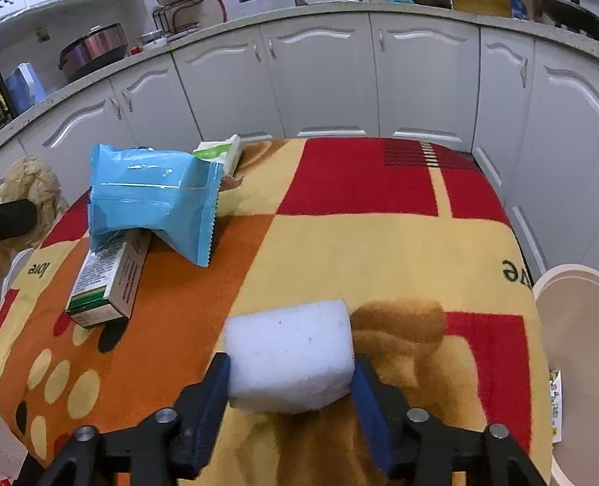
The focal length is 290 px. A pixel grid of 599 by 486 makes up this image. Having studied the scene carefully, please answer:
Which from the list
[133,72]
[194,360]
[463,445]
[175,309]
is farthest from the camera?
[133,72]

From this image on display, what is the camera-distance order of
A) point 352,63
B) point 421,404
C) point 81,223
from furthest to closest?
point 352,63 → point 81,223 → point 421,404

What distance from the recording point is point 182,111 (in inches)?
48.52

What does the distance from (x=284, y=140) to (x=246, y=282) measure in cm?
21.7

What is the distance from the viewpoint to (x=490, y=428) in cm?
5.6

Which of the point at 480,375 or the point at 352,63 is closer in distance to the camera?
the point at 480,375

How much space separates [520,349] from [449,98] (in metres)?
1.294

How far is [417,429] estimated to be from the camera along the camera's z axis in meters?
0.062

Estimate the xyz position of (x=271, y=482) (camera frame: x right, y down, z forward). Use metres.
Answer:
(-0.011, 0.103, 0.091)

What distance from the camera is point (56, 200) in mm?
109

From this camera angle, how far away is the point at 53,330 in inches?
6.98

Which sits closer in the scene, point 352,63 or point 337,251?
point 337,251

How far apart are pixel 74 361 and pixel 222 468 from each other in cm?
14.5

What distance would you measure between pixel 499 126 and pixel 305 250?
3.630ft

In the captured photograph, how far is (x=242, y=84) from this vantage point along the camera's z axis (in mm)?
1189

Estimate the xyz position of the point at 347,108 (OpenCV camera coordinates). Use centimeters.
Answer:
(22.4, -63.2, 121.0)

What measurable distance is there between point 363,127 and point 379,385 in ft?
4.437

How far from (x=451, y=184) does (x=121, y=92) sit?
115.3cm

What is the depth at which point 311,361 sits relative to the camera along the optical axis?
104 mm

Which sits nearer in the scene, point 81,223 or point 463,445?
point 463,445

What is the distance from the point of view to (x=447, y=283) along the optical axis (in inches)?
6.05

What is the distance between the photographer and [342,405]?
4.50 inches

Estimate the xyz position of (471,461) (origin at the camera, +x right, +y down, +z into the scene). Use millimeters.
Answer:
(50, 58, 51)
